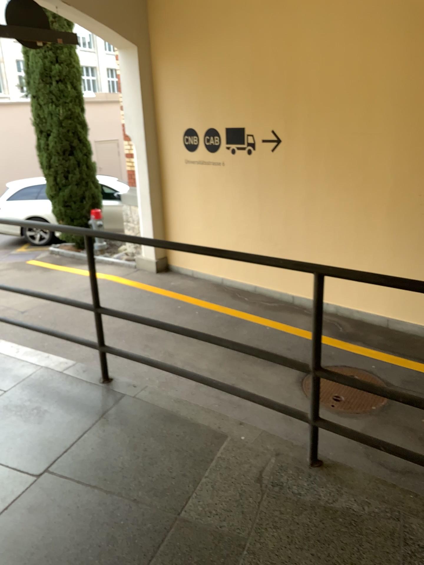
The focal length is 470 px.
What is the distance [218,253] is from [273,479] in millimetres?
1027

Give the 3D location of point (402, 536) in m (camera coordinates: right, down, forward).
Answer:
(0.71, 0.97, 1.76)

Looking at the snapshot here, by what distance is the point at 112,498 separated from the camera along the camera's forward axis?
1.97 metres

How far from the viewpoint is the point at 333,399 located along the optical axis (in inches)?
158

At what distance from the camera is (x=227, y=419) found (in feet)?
8.13

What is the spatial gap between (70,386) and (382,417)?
8.24 feet

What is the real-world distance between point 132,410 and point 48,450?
1.52ft

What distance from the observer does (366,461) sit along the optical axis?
3.20 meters

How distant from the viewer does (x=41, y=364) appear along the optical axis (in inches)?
121

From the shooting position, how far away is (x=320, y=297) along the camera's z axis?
1832 mm

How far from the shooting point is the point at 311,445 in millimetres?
2078

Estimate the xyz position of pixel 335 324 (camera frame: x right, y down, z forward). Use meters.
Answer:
(1.29, 0.50, 4.91)

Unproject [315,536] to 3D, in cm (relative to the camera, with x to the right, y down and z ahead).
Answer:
(39, 97, 176)

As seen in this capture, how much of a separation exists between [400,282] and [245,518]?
1.08 metres

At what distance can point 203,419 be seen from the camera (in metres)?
2.46

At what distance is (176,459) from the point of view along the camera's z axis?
218cm

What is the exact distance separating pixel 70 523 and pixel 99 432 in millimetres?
554
